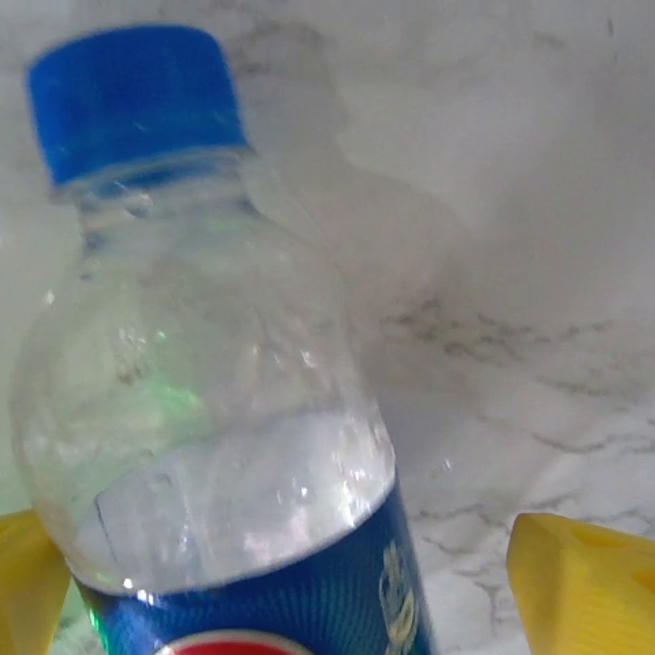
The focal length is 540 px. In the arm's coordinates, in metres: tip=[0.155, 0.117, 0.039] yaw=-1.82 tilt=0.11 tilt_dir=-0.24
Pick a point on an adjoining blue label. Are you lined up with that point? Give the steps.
Adjoining blue label: pixel (292, 621)
Where the gripper would land: (291, 539)
Offset right in the image ≈ 0.001 m
Offset up in the image ≈ 0.001 m
Image right, in the arm's axes = (cos(yaw), sin(yaw)) = (cos(-1.82), sin(-1.82)) = (-0.247, -0.969)
Image up, in the arm's axes = (-sin(yaw), cos(yaw)) = (0.969, -0.247)
Move = offset right × image right + offset up × image up = 0.001 × (-0.247, -0.969) + 0.001 × (0.969, -0.247) = (0.001, -0.001) m
New position = tip + move = (0.155, 0.117) + (0.001, -0.001) = (0.156, 0.116) m
Length of the move = √(0.001² + (-0.001)²) = 0.001 m
Lined up (within 0.02 m)? 0.001 < 0.02, so yes
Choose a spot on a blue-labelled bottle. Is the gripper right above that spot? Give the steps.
Blue-labelled bottle: pixel (204, 453)
Where the gripper would land: (291, 539)
Offset right in the image ≈ -0.012 m
Offset up in the image ≈ 0.023 m
Image right, in the arm's axes = (cos(yaw), sin(yaw)) = (cos(-1.82), sin(-1.82)) = (-0.247, -0.969)
Image up, in the arm's axes = (-sin(yaw), cos(yaw)) = (0.969, -0.247)
Move = offset right × image right + offset up × image up = -0.012 × (-0.247, -0.969) + 0.023 × (0.969, -0.247) = (0.025, 0.006) m
New position = tip + move = (0.155, 0.117) + (0.025, 0.006) = (0.180, 0.123) m
Length of the move = √(0.025² + 0.006²) = 0.026 m
Lined up (within 0.02 m)? 0.026 ≥ 0.02, so no
